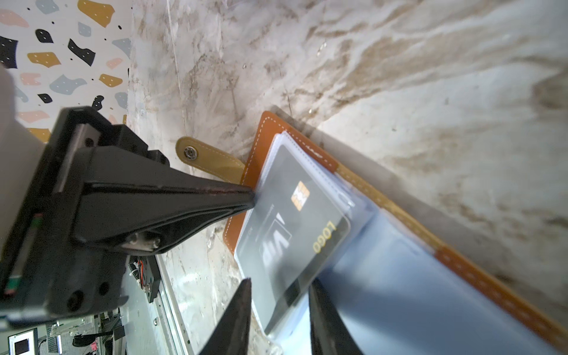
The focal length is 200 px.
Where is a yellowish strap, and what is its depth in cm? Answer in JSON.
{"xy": [210, 159], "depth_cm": 13.6}
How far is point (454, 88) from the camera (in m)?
0.06
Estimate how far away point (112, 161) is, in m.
0.10
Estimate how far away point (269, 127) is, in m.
0.12
